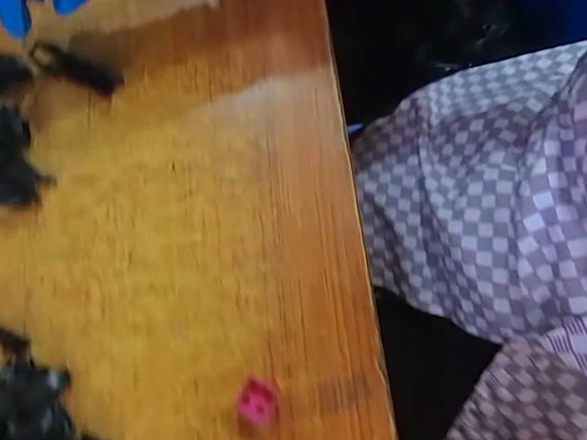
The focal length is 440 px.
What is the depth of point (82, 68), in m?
0.326
